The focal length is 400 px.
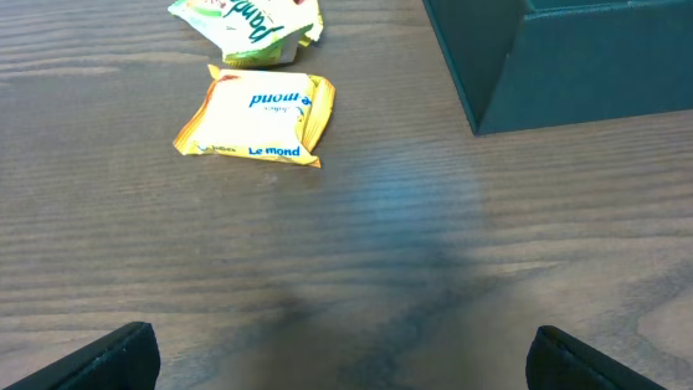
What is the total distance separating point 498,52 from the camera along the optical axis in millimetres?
204

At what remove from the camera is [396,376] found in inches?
6.72

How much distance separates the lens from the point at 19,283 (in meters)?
0.195

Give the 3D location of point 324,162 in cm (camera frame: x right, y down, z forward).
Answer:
(-1.3, -1.9, 23.0)

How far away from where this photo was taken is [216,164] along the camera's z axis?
231mm

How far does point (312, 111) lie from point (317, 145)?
0.021m

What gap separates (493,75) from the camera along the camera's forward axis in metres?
0.211

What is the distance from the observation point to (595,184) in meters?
0.219

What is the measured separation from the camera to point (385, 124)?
0.799 feet

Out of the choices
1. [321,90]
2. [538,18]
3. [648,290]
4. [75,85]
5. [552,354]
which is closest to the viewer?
[552,354]

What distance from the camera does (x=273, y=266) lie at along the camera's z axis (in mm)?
198

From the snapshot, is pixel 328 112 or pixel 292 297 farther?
pixel 328 112

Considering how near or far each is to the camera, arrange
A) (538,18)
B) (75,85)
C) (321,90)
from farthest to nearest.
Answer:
(75,85), (321,90), (538,18)

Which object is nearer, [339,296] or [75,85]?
[339,296]

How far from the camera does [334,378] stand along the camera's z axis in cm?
17.1

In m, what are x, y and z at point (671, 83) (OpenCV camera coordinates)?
(0.169, -0.058, 0.212)

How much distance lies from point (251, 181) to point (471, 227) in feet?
0.395

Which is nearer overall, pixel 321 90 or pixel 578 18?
pixel 578 18

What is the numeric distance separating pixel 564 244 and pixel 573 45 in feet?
0.307

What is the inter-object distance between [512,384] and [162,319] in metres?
0.158

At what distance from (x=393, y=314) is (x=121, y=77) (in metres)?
0.237

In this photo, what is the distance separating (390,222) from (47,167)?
0.202 metres

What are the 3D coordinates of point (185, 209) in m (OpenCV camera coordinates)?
(-0.087, 0.008, 0.216)
